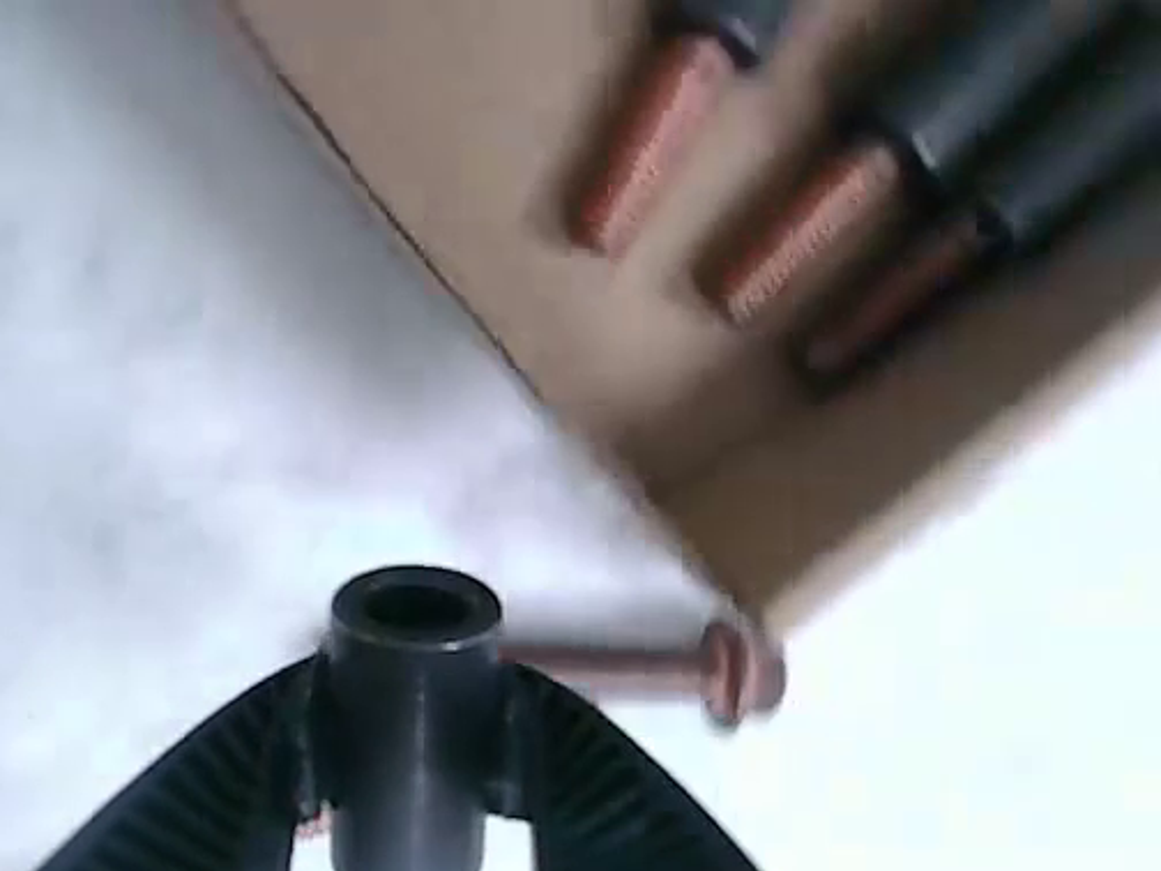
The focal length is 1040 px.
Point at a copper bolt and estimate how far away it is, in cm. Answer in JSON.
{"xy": [687, 74], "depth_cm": 14.8}
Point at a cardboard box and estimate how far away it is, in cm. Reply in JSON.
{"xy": [457, 109], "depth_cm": 15.0}
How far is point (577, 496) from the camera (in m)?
0.167
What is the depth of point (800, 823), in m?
0.184
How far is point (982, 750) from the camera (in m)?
0.184
